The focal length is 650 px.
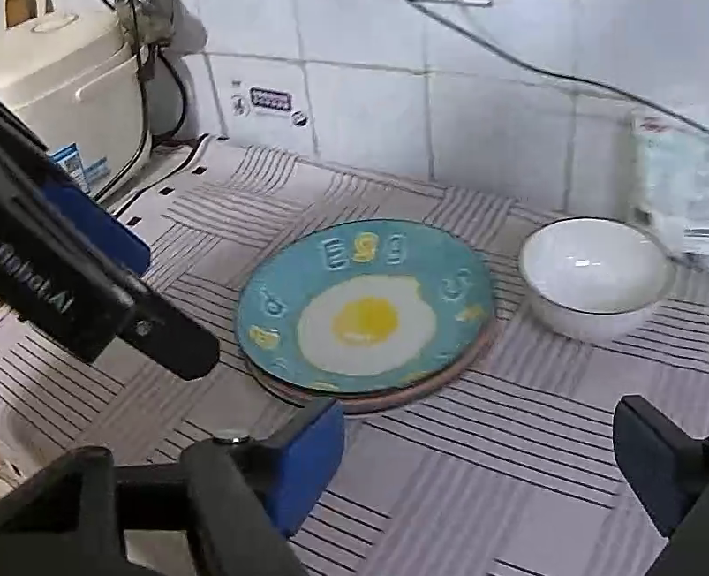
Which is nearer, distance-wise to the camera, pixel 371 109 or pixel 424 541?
pixel 424 541

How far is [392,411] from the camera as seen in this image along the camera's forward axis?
1.566 ft

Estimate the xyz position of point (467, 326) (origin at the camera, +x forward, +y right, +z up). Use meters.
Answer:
(0.484, 0.084, -0.029)

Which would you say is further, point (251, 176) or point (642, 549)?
point (251, 176)

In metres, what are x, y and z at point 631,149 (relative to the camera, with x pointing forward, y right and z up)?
(0.564, 0.256, 0.129)

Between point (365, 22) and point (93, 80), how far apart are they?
0.318 meters

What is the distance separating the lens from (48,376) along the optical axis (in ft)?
1.835

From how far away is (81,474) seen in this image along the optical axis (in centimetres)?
8.8

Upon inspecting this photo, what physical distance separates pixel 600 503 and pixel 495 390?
0.399 ft

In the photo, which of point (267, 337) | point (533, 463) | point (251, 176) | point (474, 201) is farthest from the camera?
point (251, 176)

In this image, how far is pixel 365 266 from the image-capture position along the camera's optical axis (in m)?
0.573

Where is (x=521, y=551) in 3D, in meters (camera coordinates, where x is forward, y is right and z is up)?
(0.373, 0.097, -0.164)

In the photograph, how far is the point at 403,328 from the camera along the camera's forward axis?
50.8cm

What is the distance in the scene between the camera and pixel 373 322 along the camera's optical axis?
519 mm

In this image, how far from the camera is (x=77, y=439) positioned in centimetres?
49.7

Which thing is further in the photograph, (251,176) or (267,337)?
(251,176)

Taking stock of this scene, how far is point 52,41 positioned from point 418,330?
1.765 feet

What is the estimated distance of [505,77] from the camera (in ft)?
1.941

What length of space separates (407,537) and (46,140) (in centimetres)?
56.0

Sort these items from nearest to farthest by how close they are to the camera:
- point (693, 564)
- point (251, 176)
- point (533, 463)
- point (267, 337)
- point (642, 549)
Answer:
point (693, 564), point (642, 549), point (533, 463), point (267, 337), point (251, 176)

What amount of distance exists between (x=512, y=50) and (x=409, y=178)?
0.645 feet

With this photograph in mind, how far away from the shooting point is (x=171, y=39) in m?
0.762

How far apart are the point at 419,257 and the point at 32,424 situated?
14.66 inches
